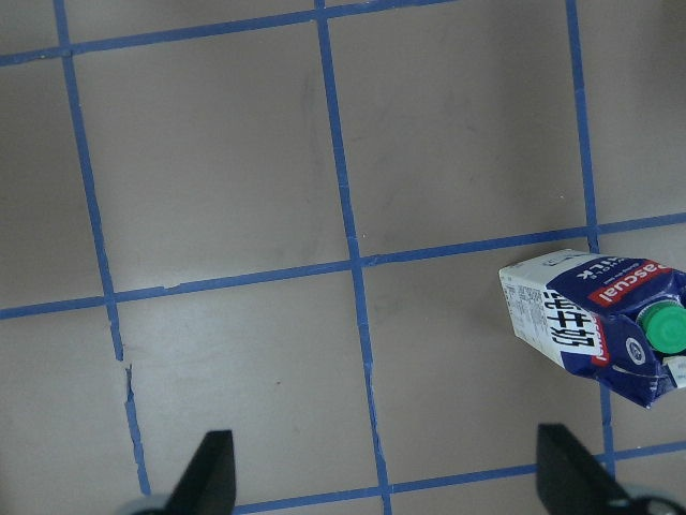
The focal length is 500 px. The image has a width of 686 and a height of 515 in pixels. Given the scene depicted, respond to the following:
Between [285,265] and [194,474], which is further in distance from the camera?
[285,265]

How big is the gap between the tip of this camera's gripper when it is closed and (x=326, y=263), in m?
0.34

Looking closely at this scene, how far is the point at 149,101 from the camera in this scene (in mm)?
469

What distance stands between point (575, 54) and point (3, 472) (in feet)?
2.32

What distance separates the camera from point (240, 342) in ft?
1.63

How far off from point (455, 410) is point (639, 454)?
20.4 centimetres

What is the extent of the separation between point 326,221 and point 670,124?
350 millimetres

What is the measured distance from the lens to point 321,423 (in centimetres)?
50.7

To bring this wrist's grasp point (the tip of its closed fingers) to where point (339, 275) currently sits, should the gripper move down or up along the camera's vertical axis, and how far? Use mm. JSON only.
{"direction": "up", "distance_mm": 39}

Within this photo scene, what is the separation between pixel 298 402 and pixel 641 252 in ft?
1.24

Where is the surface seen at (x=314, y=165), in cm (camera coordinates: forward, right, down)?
(48.0, -3.4, -8.6)

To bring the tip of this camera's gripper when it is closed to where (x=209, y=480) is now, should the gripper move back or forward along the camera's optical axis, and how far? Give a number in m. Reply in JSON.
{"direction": "back", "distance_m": 0.041}

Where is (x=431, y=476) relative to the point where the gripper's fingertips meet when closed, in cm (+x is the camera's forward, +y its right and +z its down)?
(35.6, 7.5, 17.2)

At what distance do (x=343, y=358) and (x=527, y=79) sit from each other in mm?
327

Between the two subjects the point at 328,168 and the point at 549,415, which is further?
the point at 549,415

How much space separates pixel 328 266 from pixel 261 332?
9.4 cm

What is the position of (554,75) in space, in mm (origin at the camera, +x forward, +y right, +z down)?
(476, 198, -172)

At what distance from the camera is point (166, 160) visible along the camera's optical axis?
0.47 meters

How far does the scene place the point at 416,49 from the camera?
470 millimetres

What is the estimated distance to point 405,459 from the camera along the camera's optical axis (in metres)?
0.51

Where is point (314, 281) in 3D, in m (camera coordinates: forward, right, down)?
(0.492, -0.035, 0.027)

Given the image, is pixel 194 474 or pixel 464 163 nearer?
pixel 194 474

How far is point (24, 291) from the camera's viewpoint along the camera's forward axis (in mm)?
485

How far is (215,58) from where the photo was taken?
1.530 feet

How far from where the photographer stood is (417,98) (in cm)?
47.5
